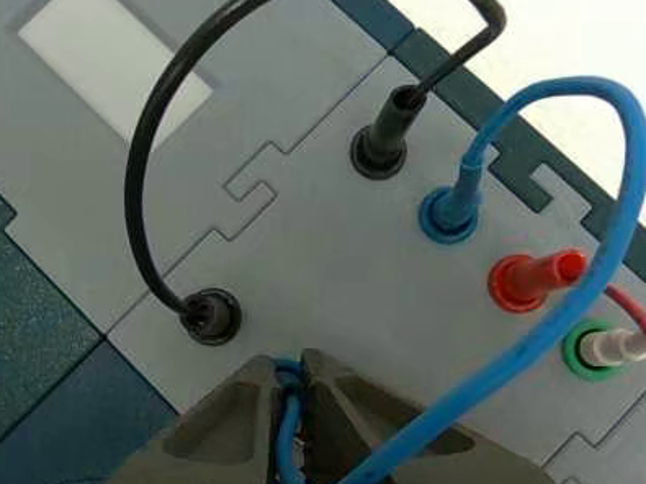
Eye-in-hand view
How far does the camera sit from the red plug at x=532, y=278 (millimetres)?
157 millimetres
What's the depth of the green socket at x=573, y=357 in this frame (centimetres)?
16.7 centimetres
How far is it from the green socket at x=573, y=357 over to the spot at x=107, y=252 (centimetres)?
11.2 centimetres
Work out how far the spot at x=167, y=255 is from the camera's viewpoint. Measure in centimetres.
16.6 centimetres
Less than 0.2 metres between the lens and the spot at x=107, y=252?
yes
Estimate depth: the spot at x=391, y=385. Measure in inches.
6.5 inches
